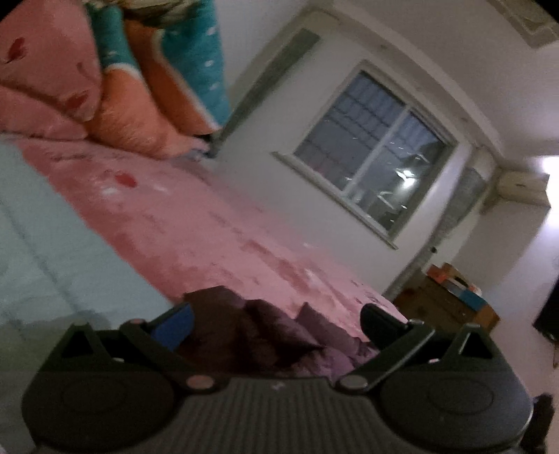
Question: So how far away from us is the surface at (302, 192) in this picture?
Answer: Its depth is about 2363 millimeters.

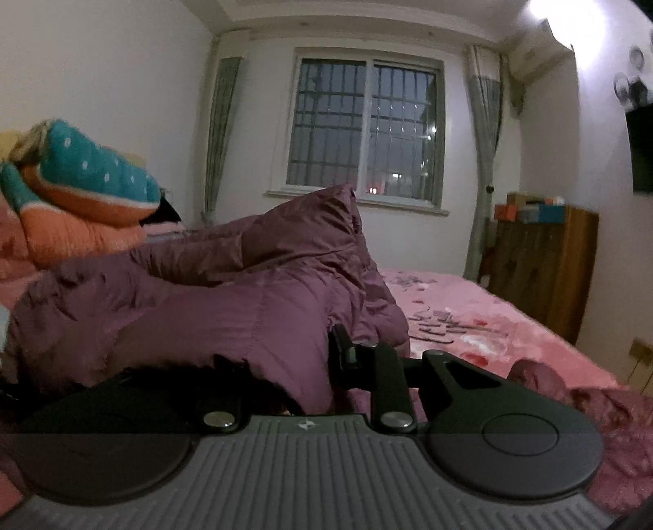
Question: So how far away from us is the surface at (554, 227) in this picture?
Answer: Its depth is about 1315 millimeters.

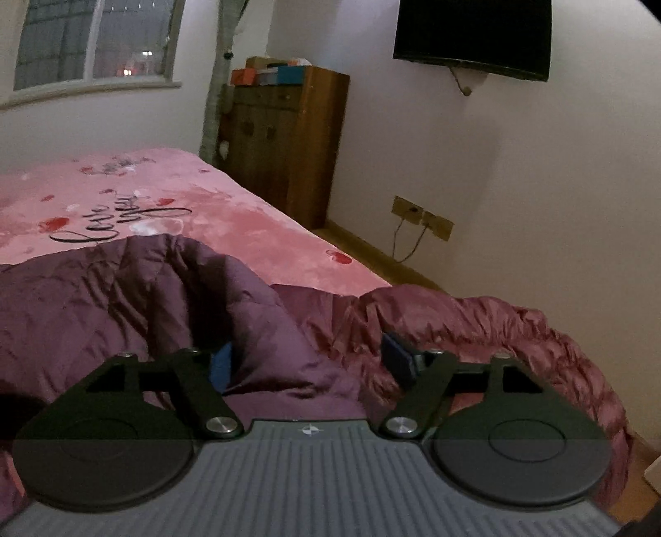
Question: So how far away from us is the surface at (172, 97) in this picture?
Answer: Its depth is about 1680 millimeters.

